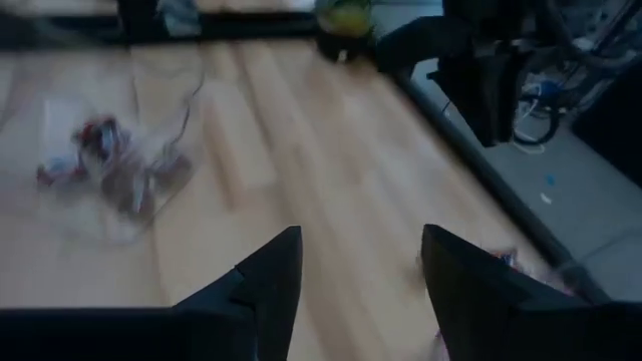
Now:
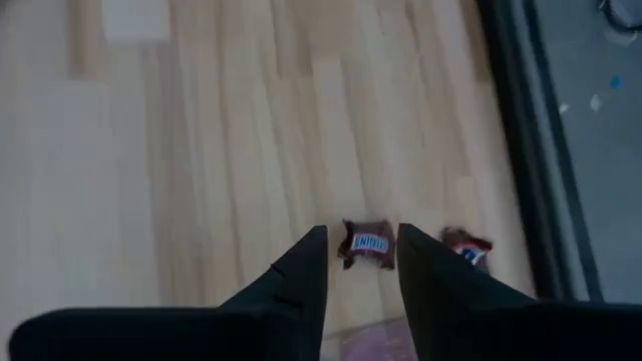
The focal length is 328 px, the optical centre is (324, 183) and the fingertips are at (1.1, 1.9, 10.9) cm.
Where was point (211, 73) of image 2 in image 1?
[306, 191]
